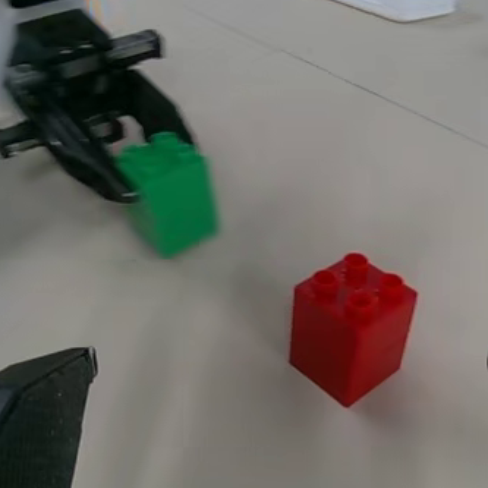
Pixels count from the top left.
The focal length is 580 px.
**Question:** For a two-finger grasp, how wide is the green cube? No need to be exact.
**Answer:** 3 cm

**Question:** What would the green cube measure tip to tip? No need to be exact.
**Answer:** 5 cm

